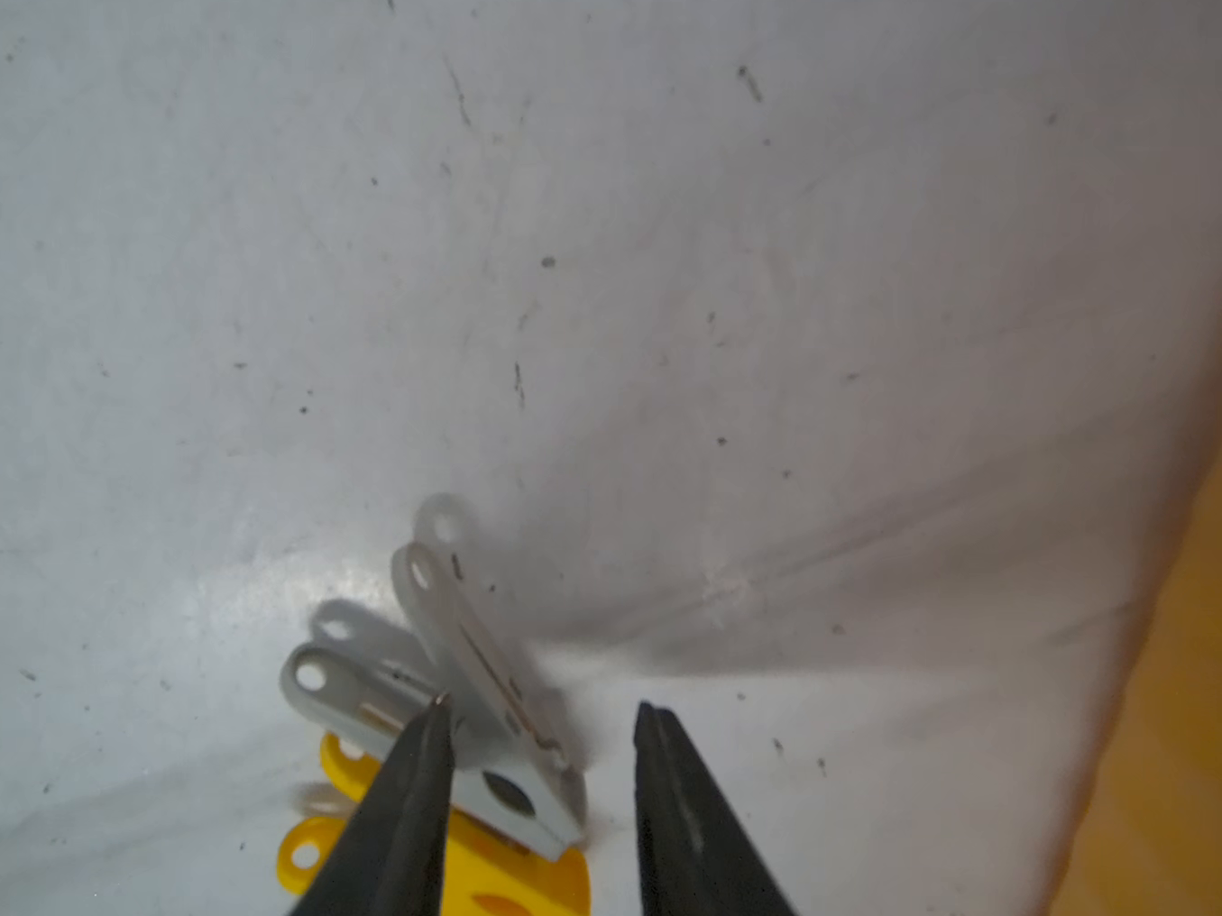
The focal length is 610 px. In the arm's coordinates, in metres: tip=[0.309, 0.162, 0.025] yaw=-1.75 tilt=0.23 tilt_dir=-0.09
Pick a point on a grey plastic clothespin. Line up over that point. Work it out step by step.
Grey plastic clothespin: at (482, 653)
Going straight down, the gripper lands at: (553, 688)
Error right in the picture ≈ -0.012 m
Error up in the picture ≈ 0.009 m
Picture right, in the arm's axes = (cos(yaw), sin(yaw)) = (cos(-1.75), sin(-1.75)) = (-0.178, -0.984)
Picture up, in the arm's axes = (-sin(yaw), cos(yaw)) = (0.984, -0.178)
Move = error right · picture right + error up · picture up = -0.012 · (-0.178, -0.984) + 0.009 · (0.984, -0.178) = (0.011, 0.010) m
New position = tip + move = (0.309, 0.162) + (0.011, 0.010) = (0.320, 0.172) m
Length of the move = √(0.011² + 0.010²) = 0.015 m
Lined up before the move (within 0.02 m)? 0.015 < 0.02, so yes
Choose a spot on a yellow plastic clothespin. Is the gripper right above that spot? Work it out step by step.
Yellow plastic clothespin: at (506, 893)
Going straight down, the gripper lands at: (553, 688)
Error right in the picture ≈ -0.007 m
Error up in the picture ≈ -0.032 m
Picture right, in the arm's axes = (cos(yaw), sin(yaw)) = (cos(-1.75), sin(-1.75)) = (-0.178, -0.984)
Picture up, in the arm's axes = (-sin(yaw), cos(yaw)) = (0.984, -0.178)
Move = error right · picture right + error up · picture up = -0.007 · (-0.178, -0.984) + (-0.032) · (0.984, -0.178) = (-0.030, 0.013) m
New position = tip + move = (0.309, 0.162) + (-0.030, 0.013) = (0.279, 0.175) m
Length of the move = √((-0.030)² + 0.013²) = 0.033 m
Lined up (within 0.02 m)? 0.033 ≥ 0.02, so no
